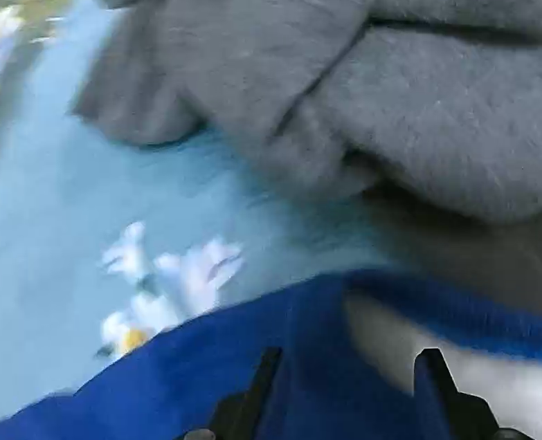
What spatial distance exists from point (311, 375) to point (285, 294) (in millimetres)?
30

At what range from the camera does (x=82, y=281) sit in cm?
20.5

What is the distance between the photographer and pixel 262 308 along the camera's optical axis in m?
0.146

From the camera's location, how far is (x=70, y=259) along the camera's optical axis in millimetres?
213

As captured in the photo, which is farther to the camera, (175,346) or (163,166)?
(163,166)

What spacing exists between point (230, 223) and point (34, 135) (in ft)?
0.606

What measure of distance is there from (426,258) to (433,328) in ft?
0.079

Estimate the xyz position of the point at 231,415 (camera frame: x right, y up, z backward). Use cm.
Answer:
(-1.0, -4.1, -8.3)

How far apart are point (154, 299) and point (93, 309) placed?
0.044 metres

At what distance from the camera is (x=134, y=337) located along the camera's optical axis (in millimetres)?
182

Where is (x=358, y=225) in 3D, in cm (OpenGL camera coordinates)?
(3.0, -0.2, -14.2)

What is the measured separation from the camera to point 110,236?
200 millimetres

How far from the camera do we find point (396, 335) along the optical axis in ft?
0.387

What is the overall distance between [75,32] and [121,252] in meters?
0.180

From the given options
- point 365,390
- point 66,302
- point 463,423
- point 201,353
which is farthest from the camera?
point 66,302

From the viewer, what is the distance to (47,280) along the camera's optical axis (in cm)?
22.0

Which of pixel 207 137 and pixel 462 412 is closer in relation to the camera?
pixel 462 412

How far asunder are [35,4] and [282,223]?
13.89 inches

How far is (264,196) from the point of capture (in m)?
0.162

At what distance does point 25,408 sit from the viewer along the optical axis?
205 millimetres

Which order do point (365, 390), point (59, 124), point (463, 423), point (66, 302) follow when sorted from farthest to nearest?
point (59, 124) > point (66, 302) > point (365, 390) > point (463, 423)

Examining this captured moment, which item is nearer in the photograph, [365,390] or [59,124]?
[365,390]

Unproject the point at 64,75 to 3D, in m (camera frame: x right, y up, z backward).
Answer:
(-0.145, 0.099, -0.255)
